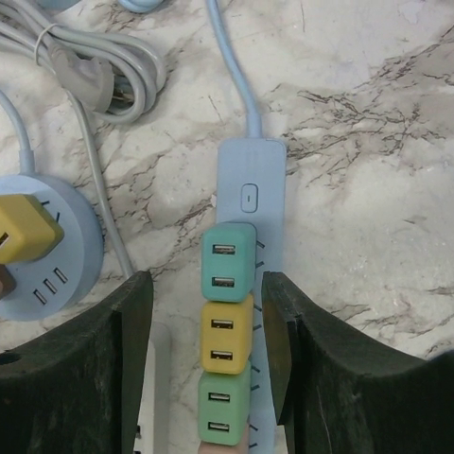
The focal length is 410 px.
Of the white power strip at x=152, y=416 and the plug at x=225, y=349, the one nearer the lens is the plug.
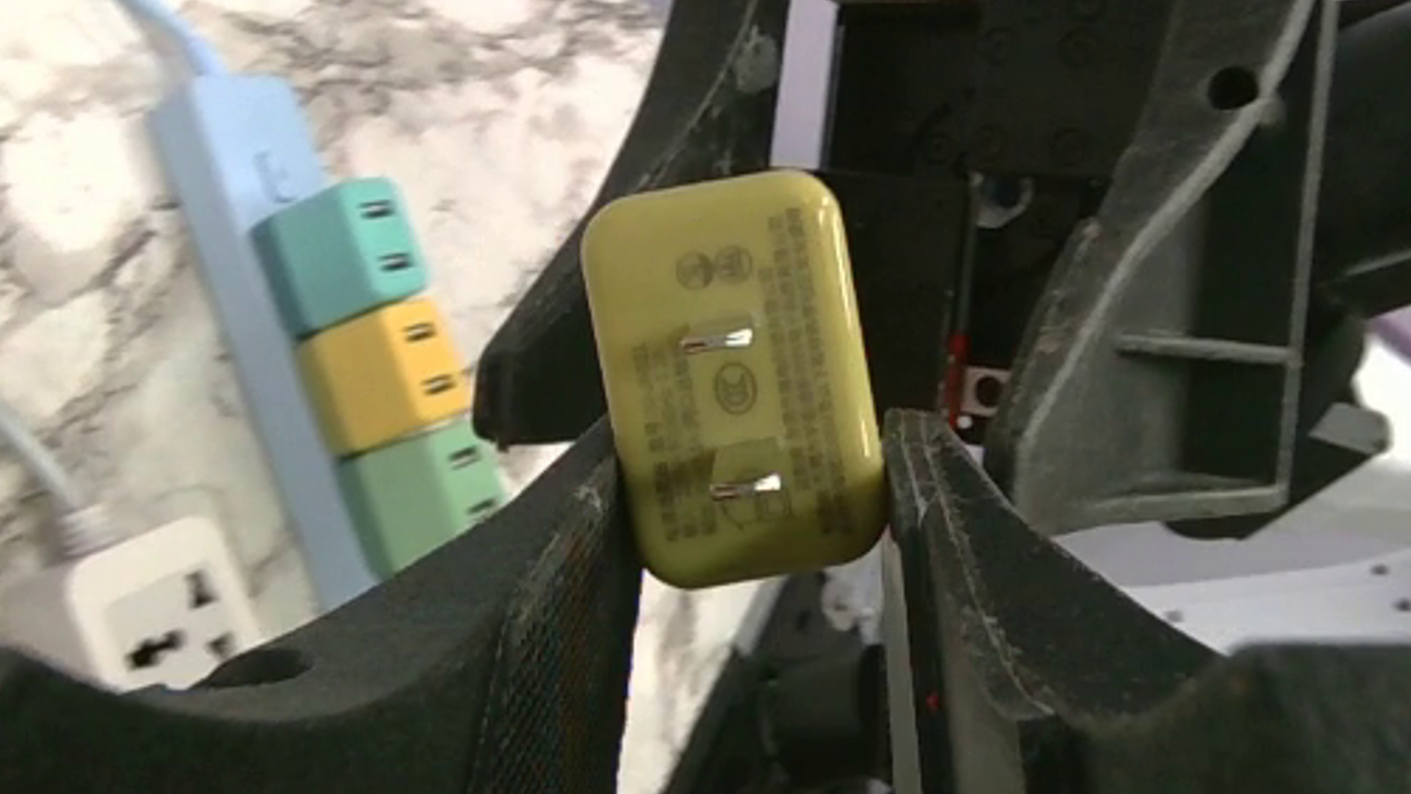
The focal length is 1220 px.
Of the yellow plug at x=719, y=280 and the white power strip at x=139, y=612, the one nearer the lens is the yellow plug.
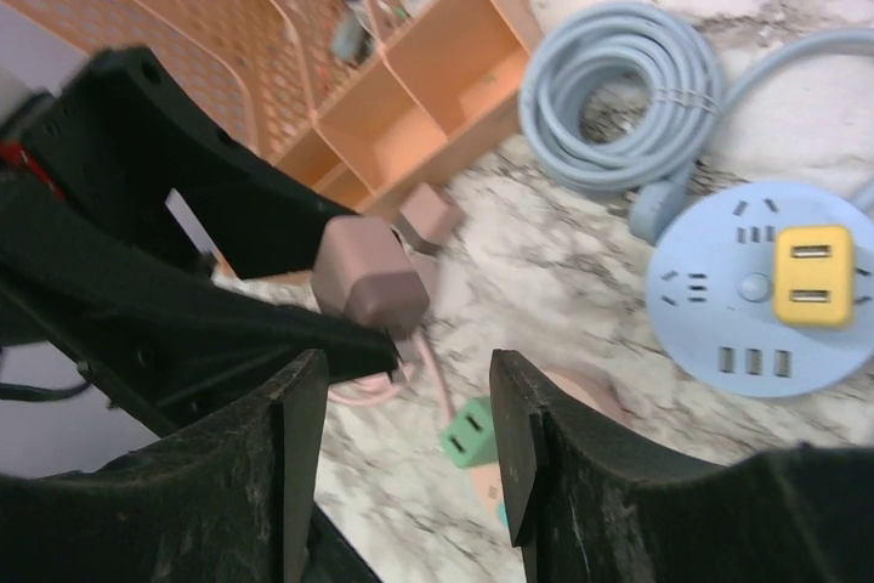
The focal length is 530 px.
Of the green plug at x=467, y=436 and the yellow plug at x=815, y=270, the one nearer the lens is the yellow plug.
